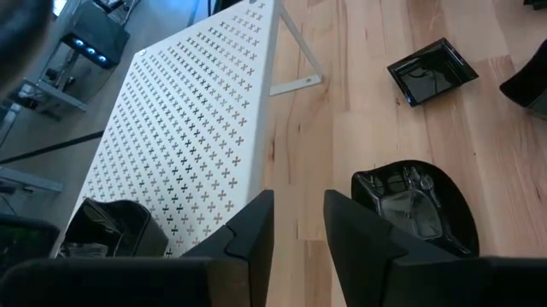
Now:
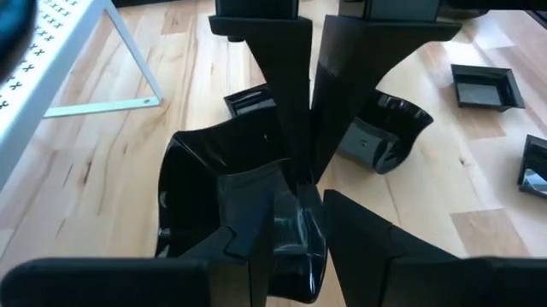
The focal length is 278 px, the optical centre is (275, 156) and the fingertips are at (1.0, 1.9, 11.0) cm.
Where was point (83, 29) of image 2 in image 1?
[272, 40]
